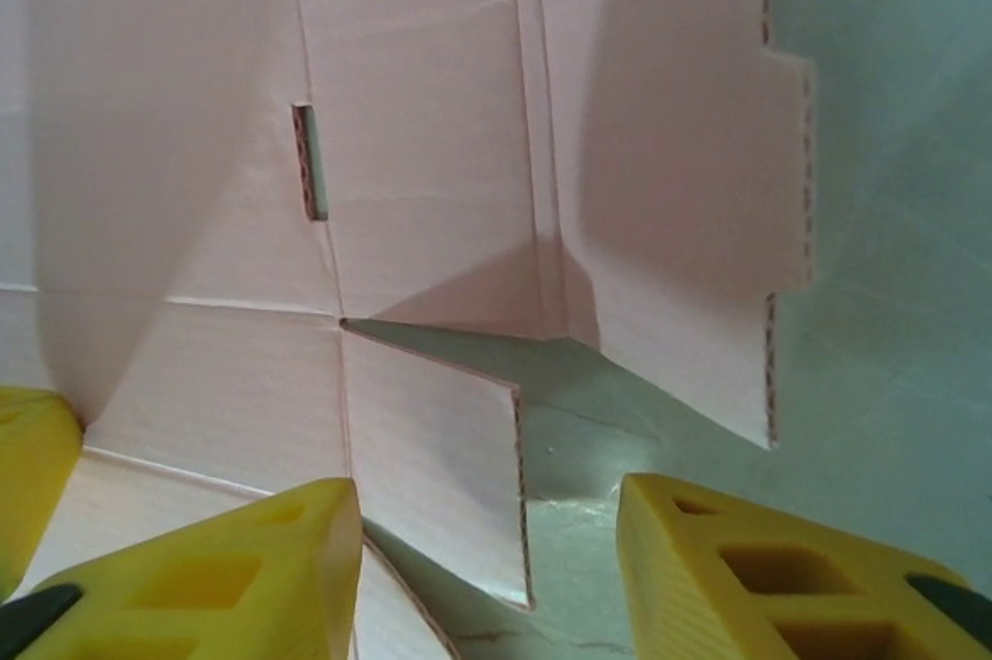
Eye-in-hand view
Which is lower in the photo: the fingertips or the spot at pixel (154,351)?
The fingertips.
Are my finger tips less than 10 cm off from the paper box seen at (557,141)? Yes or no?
Yes.
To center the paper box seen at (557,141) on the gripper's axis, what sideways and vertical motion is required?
Right by 1.0 cm, up by 4.6 cm.
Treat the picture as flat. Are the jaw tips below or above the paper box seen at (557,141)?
Below.
